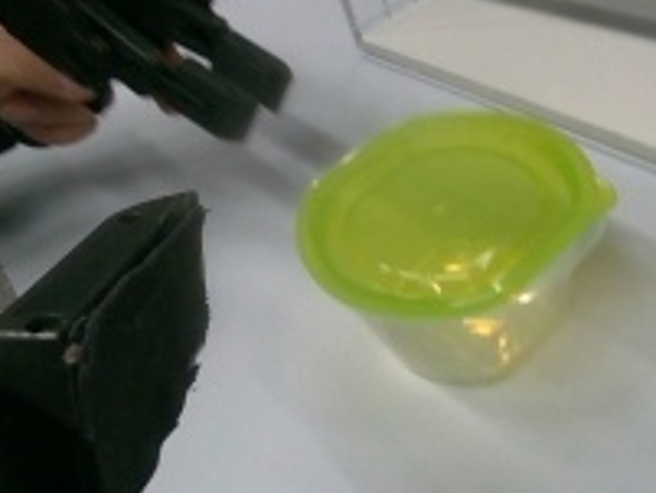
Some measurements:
Q1. How far from the camera would you say pixel (x=484, y=347) is?
a: 117.9cm b: 24.9cm c: 54.2cm
A1. b

Q2. Pixel (x=380, y=334) — depth?
a: 7.4cm b: 29.4cm c: 14.7cm d: 58.8cm
A2. b

Q3. Please tell me the depth of pixel (x=259, y=422) as seen from the camera.
a: 14.6cm b: 7.6cm c: 54.6cm d: 28.3cm
A3. d

Q4. Kindly provide the distance between pixel (x=259, y=422) and pixel (x=631, y=4).
a: 16.2cm b: 30.4cm
A4. b

Q5. Tell me how far into the scene pixel (x=288, y=168) sits, measured from the camera.
a: 40.0cm b: 71.4cm
A5. a

Q6. What is the distance between the camera and pixel (x=223, y=347)?
a: 31.8cm b: 89.5cm c: 150.2cm d: 53.3cm
A6. a

